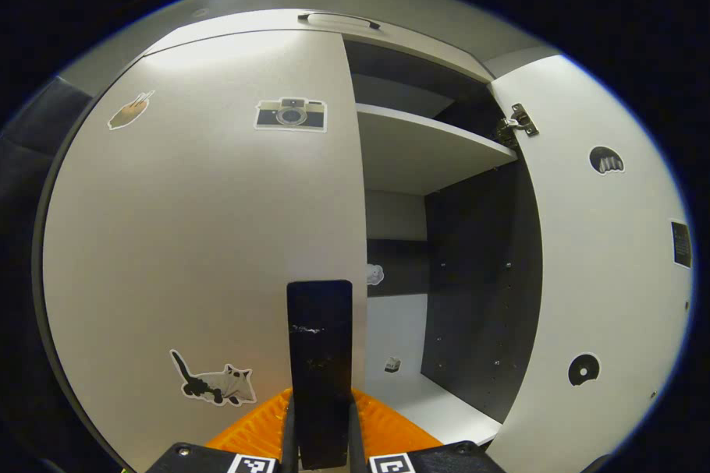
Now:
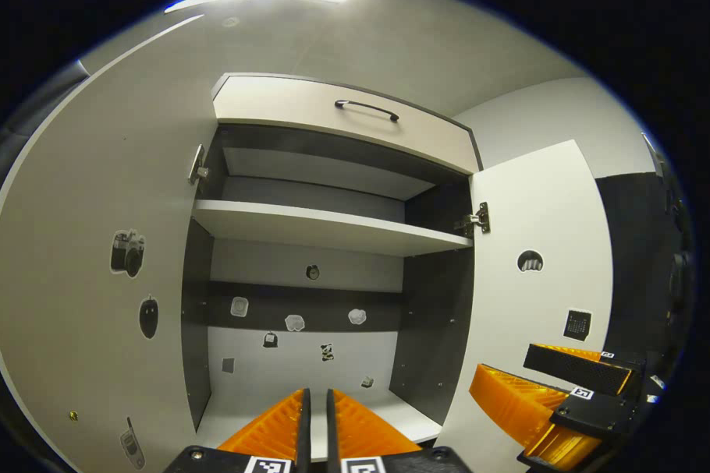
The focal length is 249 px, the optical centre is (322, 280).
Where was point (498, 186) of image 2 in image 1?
[524, 86]
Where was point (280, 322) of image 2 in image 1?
hidden
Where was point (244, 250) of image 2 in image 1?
hidden
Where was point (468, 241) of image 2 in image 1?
[512, 152]
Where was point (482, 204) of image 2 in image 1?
[515, 106]
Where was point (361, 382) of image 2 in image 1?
[385, 366]
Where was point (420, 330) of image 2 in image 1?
[458, 288]
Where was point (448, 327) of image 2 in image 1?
[504, 276]
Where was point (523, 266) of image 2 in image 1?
[600, 167]
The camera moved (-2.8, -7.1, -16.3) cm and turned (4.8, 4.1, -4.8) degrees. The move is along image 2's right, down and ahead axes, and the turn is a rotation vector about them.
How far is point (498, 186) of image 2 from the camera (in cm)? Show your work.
In image 1: (524, 86)
Lens distortion: too large to triangulate
Depth ≈ 33.2 cm
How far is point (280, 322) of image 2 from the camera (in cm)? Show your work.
In image 1: hidden, so can't triangulate
Depth ≈ 58.6 cm
